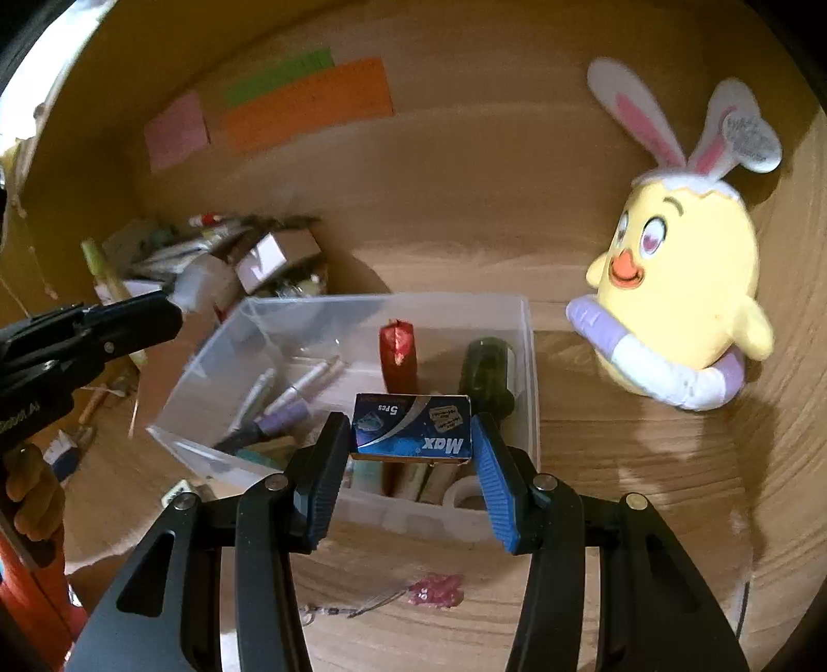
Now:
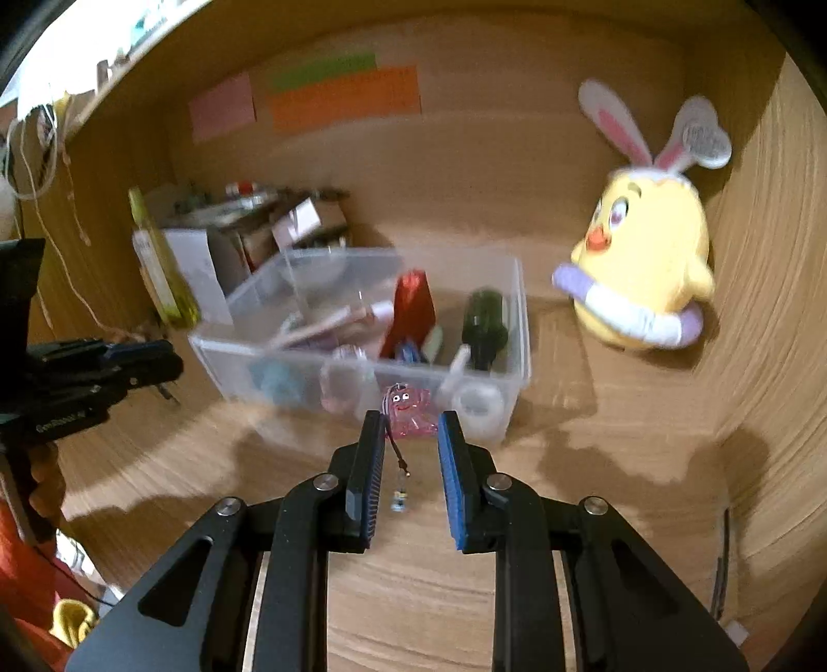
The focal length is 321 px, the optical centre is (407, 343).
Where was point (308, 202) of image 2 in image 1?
[270, 237]
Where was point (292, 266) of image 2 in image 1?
[259, 314]
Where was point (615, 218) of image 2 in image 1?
[649, 244]
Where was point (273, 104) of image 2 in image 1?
[226, 121]
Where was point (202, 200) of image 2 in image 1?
[167, 235]
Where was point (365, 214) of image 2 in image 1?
[341, 240]
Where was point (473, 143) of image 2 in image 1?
[461, 146]
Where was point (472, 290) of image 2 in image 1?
[471, 342]
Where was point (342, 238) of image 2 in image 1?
[314, 275]
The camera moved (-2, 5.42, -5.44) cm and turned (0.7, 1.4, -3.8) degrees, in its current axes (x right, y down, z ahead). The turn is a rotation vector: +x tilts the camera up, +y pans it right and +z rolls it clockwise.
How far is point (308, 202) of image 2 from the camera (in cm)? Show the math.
In image 1: (270, 237)
Lens distortion: too large to triangulate
Depth by eye ~ 34.4 cm
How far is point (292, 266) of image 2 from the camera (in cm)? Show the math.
In image 1: (259, 314)
Lens distortion: too large to triangulate
Depth by eye ~ 34.7 cm
